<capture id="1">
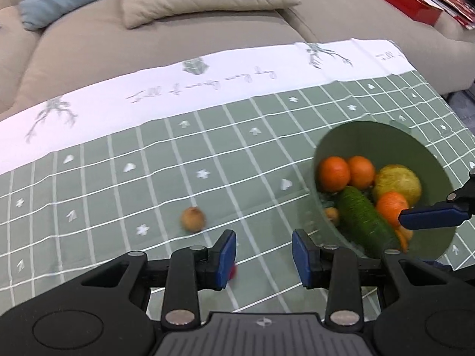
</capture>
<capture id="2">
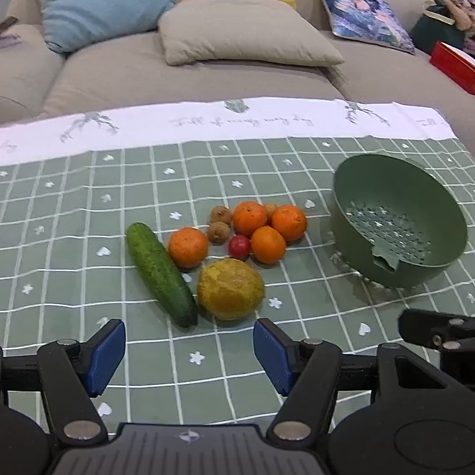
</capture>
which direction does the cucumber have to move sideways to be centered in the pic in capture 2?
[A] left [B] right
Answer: [B]
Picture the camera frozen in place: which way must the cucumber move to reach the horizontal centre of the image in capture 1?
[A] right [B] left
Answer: [B]
